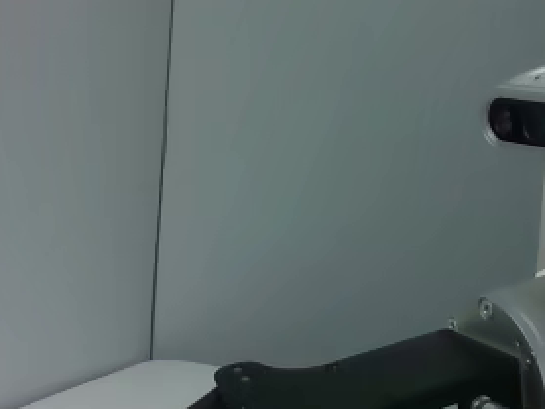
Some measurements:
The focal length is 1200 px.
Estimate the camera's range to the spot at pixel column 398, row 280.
About 106.0 cm
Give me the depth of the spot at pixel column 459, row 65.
About 106.0 cm
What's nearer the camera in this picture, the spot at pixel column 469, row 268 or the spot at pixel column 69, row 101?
The spot at pixel column 69, row 101
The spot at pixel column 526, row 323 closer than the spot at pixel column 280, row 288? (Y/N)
Y
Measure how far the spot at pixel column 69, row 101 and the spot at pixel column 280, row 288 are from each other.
About 28.6 cm
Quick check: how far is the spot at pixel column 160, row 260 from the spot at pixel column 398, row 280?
About 23.2 cm
